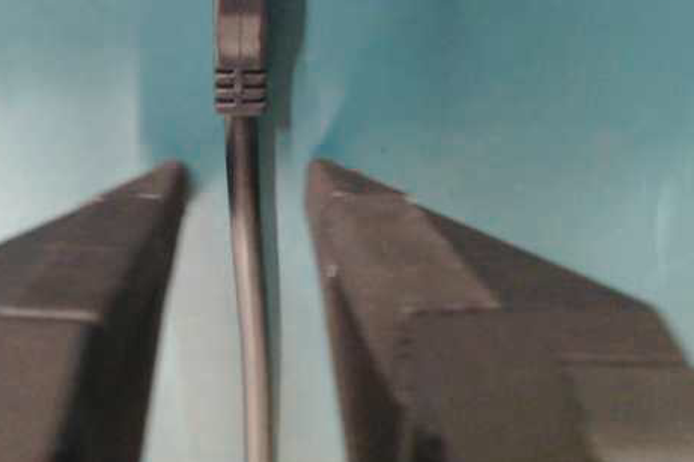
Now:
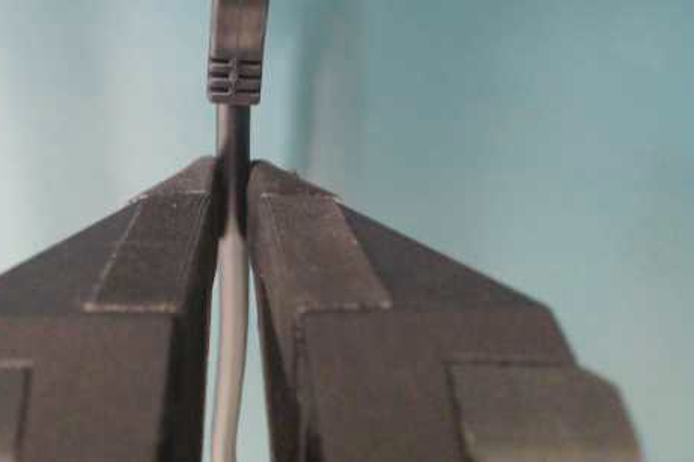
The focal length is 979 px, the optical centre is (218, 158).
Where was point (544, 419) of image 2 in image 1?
on the gripper
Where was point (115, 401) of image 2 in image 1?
on the gripper
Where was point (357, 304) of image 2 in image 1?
on the gripper
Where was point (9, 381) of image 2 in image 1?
on the gripper
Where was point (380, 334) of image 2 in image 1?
on the gripper
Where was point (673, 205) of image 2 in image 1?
out of view
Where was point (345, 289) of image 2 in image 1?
on the gripper
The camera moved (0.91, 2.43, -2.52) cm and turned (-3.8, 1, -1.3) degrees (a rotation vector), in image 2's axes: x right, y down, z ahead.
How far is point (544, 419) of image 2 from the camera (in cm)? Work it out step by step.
In image 1: it moves with the camera, so can't triangulate
Depth ~ 7.1 cm
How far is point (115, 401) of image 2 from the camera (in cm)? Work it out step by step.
In image 1: it moves with the camera, so can't triangulate
Depth ~ 7.2 cm
